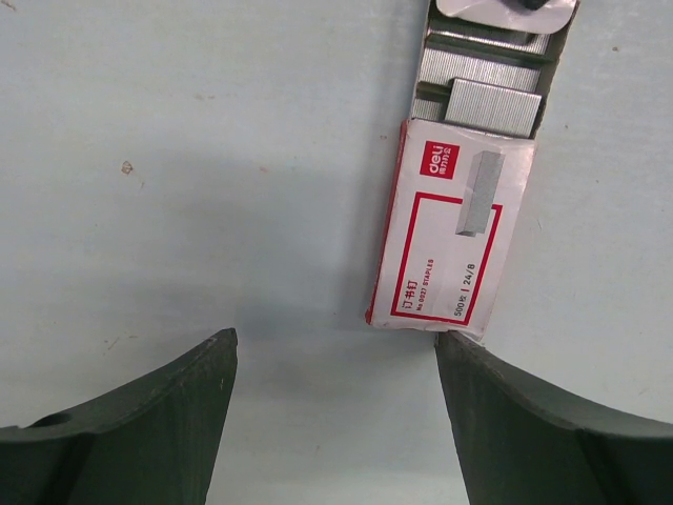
nearest to cam (the spot at pixel (417, 411)|the spot at pixel (80, 38)): The spot at pixel (80, 38)
closest to lens, the spot at pixel (223, 459) or the spot at pixel (526, 341): The spot at pixel (526, 341)
estimated depth of the spot at pixel (276, 162): 5 in
the spot at pixel (399, 82) or the spot at pixel (88, 280) in front: The spot at pixel (399, 82)
est. distance the spot at pixel (526, 341) to the spot at pixel (399, 82): 4 in
line length the spot at pixel (80, 38) to the spot at pixel (276, 162): 3 in
